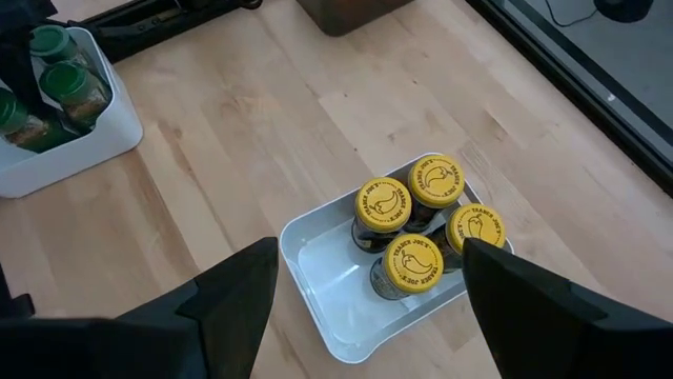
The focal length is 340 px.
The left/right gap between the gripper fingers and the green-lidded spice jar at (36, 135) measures 32.6 centimetres to the left.
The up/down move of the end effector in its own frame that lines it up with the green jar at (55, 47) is 7.3 centimetres up.
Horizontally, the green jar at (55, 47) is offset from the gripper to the left.
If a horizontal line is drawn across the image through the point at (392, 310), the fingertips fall above it.
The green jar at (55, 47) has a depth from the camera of 34.8 centimetres.
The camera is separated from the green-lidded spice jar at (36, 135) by 35.2 centimetres.
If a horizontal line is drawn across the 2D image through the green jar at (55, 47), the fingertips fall below it.
